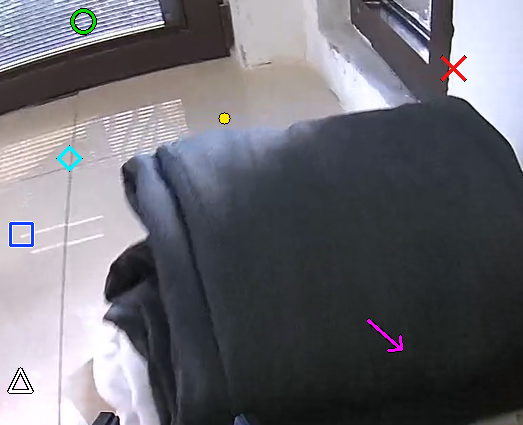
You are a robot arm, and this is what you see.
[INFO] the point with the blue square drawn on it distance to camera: 27.6 inches
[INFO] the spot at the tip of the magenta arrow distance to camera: 9.0 inches
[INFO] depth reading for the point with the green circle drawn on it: 38.5 inches
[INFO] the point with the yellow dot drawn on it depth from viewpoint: 34.8 inches
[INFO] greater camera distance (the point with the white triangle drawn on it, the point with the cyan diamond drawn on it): the point with the cyan diamond drawn on it
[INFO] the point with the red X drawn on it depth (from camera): 19.1 inches
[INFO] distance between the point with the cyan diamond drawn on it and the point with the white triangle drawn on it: 17.4 inches
